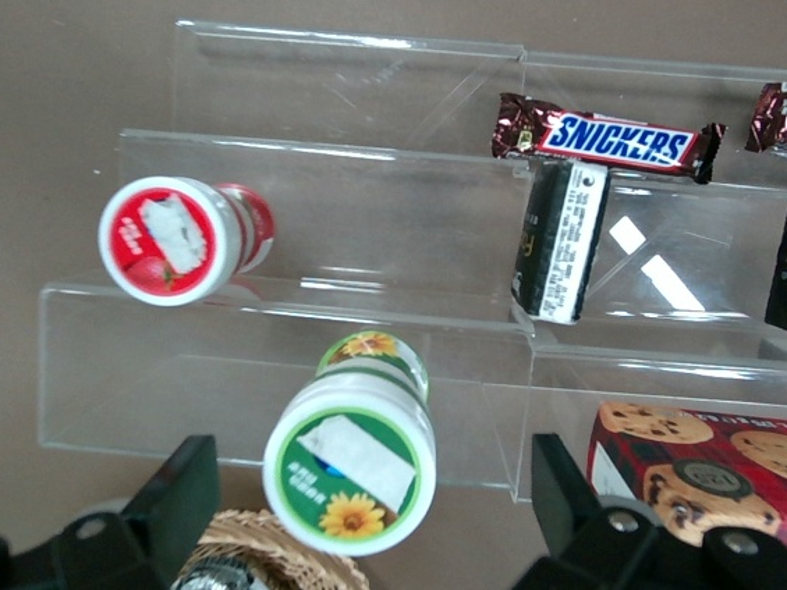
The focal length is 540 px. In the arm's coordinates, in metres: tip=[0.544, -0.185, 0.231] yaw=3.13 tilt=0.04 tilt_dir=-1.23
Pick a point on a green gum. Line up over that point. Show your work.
Green gum: at (350, 464)
Spot straight below the gripper: (378, 429)
Error right in the image ≈ -0.009 m
Error up in the image ≈ -0.010 m
Image right, in the arm's axes = (cos(yaw), sin(yaw)) = (cos(3.13), sin(3.13)) = (-1.000, 0.012)
Image up, in the arm's axes = (-sin(yaw), cos(yaw)) = (-0.012, -1.000)
Move = error right × image right + error up × image up = -0.009 × (-1.000, 0.012) + (-0.010) × (-0.012, -1.000) = (0.009, 0.010) m
Goal = tip + move = (0.544, -0.185) + (0.009, 0.010) = (0.553, -0.175) m
Length of the move = √(0.009² + 0.010²) = 0.013 m
Lined up already (within 0.02 m)? 0.013 < 0.02, so yes
